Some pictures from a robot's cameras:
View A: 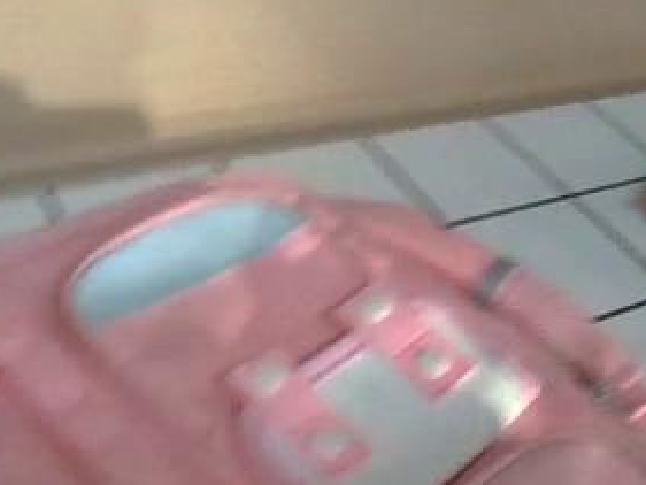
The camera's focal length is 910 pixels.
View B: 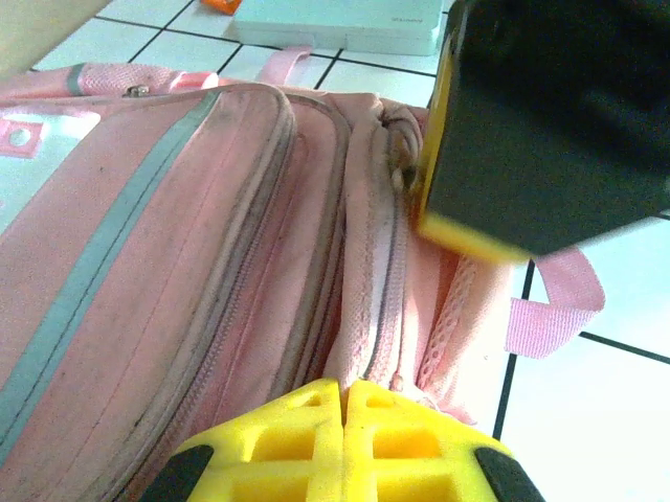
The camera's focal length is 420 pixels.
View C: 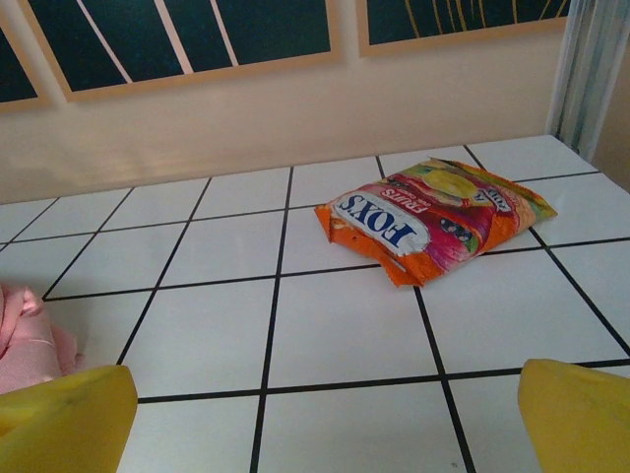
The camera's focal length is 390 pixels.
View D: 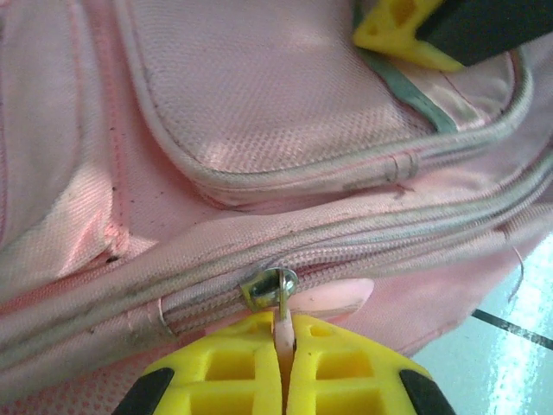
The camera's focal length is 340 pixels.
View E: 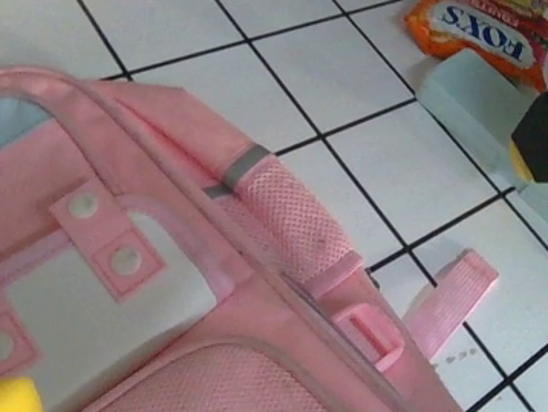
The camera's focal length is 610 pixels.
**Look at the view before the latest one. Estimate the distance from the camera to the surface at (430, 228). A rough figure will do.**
4 inches

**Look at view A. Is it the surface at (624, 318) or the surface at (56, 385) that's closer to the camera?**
the surface at (56, 385)

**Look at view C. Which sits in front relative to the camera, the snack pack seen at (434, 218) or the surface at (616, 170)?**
the snack pack seen at (434, 218)

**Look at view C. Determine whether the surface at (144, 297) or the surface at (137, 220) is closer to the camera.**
the surface at (144, 297)

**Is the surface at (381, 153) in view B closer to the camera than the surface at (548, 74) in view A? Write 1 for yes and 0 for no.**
1

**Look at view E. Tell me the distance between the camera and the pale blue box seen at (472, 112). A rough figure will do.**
18 inches

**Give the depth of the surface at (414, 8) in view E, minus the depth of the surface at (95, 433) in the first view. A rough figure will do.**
8 inches

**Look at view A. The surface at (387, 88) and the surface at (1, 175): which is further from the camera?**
the surface at (387, 88)

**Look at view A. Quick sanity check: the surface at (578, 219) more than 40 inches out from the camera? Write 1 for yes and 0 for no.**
0

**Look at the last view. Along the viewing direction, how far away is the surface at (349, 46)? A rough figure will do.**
19 inches

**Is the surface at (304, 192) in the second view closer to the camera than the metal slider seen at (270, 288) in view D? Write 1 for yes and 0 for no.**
0

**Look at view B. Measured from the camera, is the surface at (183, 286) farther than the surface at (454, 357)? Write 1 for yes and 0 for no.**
1

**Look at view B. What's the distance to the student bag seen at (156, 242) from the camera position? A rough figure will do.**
7 inches

